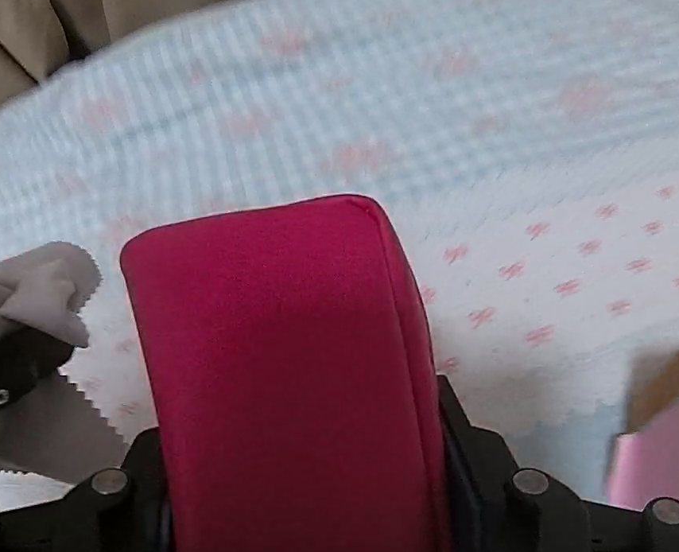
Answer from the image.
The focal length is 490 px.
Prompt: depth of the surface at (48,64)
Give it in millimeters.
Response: 536 millimeters

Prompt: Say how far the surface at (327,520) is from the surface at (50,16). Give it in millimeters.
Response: 697 millimeters

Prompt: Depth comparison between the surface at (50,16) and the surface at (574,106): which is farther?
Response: The surface at (50,16)

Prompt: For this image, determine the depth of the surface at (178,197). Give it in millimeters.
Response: 385 millimeters

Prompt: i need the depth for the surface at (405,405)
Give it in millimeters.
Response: 89 millimeters

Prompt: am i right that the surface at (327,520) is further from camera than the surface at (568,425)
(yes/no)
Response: No

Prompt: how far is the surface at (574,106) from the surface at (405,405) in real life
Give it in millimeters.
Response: 371 millimeters

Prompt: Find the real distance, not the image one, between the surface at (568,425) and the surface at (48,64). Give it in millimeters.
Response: 712 millimeters

